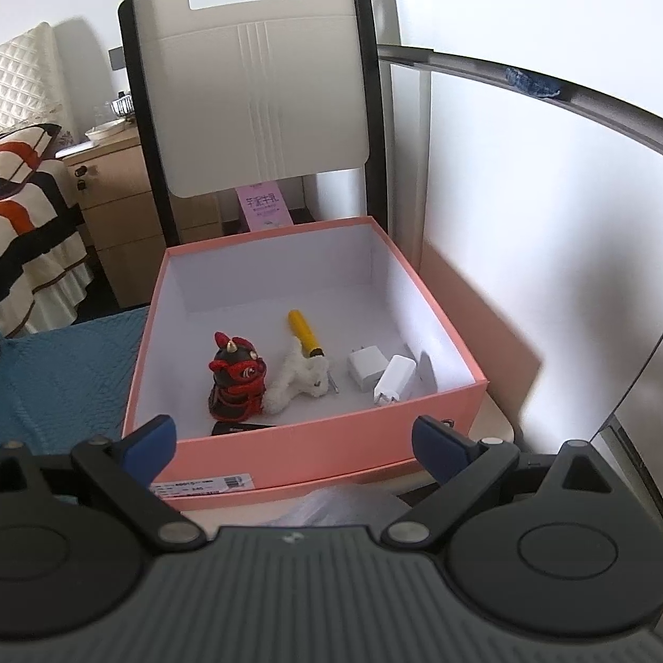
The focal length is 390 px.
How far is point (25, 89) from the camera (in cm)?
89.3
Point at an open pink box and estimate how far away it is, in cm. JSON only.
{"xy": [331, 443], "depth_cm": 29.6}
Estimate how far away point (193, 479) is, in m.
0.308
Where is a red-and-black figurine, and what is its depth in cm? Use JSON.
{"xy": [237, 377], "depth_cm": 39.2}
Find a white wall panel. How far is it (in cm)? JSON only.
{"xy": [553, 253], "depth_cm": 28.2}
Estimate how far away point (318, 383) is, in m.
0.428
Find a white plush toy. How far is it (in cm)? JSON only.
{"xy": [299, 380], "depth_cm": 42.8}
